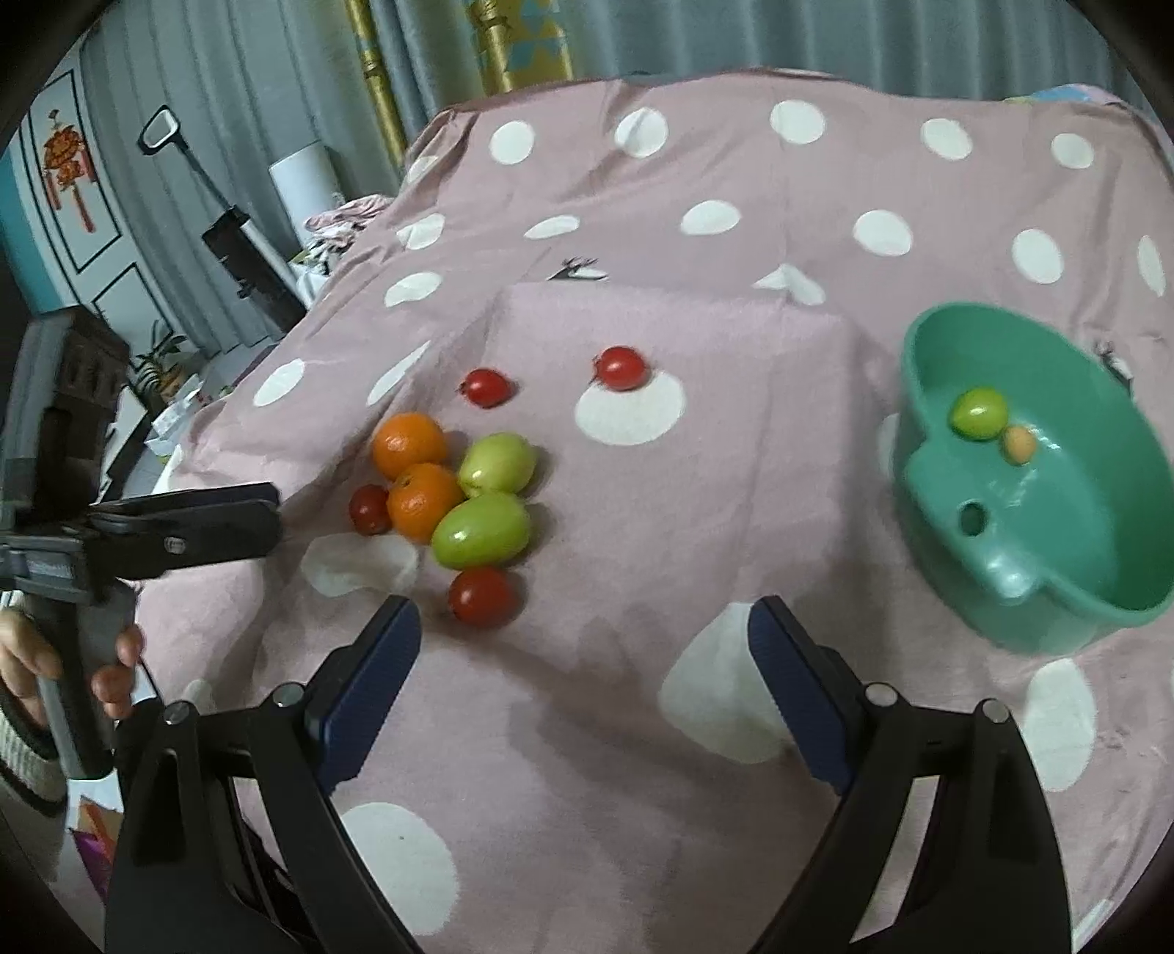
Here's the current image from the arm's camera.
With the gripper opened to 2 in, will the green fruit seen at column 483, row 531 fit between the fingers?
Yes

